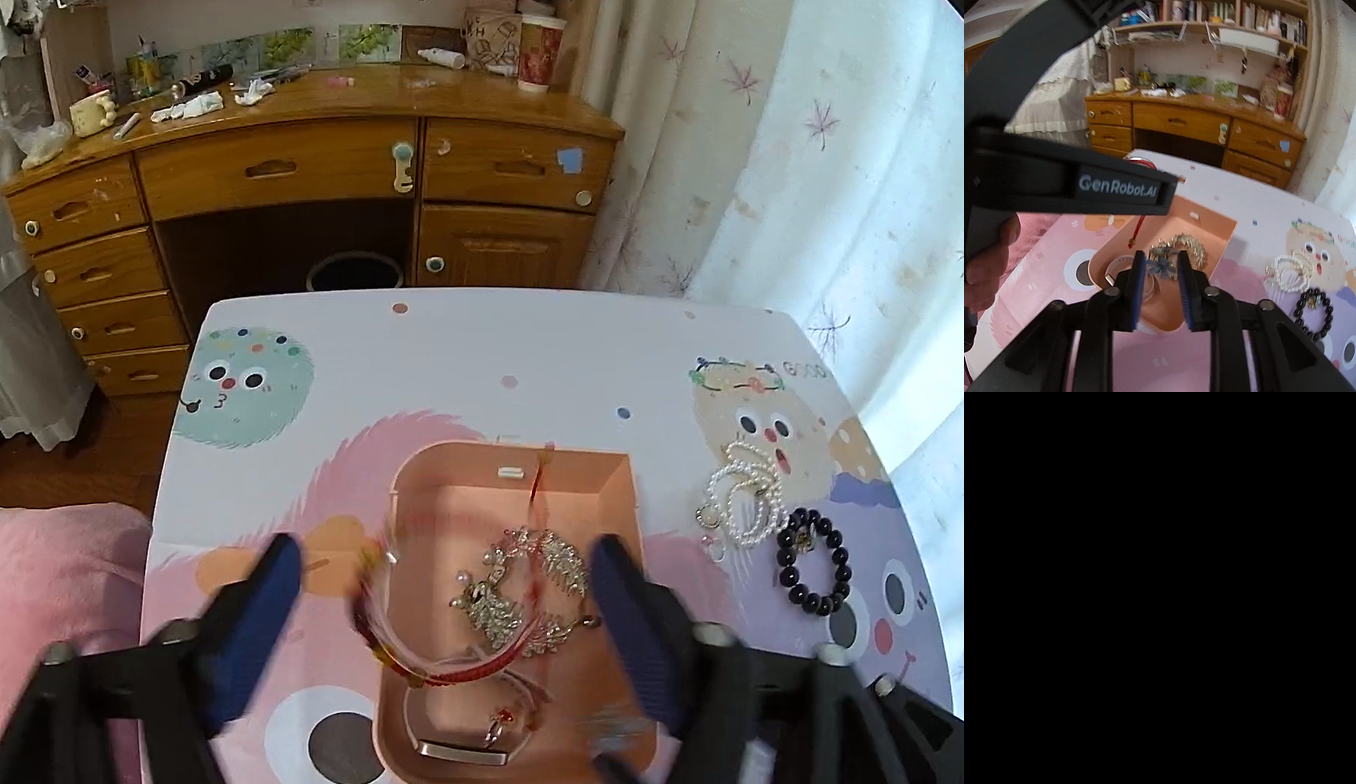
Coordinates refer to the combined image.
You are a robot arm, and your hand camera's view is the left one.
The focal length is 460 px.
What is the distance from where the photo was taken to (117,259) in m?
0.65

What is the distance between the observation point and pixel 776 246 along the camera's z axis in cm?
47.4

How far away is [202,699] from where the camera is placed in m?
0.05

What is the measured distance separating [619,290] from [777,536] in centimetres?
59.1

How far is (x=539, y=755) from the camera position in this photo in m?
0.18

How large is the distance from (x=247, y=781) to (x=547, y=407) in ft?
1.01

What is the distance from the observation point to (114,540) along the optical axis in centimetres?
36.0

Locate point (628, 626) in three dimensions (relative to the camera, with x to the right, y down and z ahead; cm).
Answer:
(3.2, 4.9, 8.5)

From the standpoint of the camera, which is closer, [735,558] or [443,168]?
[735,558]

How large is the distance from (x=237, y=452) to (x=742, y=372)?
43.9 centimetres

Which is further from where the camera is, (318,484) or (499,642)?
(318,484)

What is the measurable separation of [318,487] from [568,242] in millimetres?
730

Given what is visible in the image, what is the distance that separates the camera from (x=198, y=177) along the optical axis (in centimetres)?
59.4

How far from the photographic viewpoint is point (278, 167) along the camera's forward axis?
0.63 m

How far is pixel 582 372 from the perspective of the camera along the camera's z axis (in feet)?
1.18

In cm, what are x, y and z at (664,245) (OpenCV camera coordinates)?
(28.6, -23.0, 64.8)

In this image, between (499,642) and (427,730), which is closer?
(427,730)

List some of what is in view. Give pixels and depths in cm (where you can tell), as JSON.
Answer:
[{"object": "pearl bracelet", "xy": [745, 502]}, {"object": "peach tray", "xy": [622, 484], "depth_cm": 25.1}, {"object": "cartoon-print table", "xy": [296, 484], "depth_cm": 26.0}, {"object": "wooden desk", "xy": [310, 164], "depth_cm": 63.9}, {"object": "black bead bracelet", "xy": [815, 569]}, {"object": "red cord bracelet", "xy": [436, 654]}]
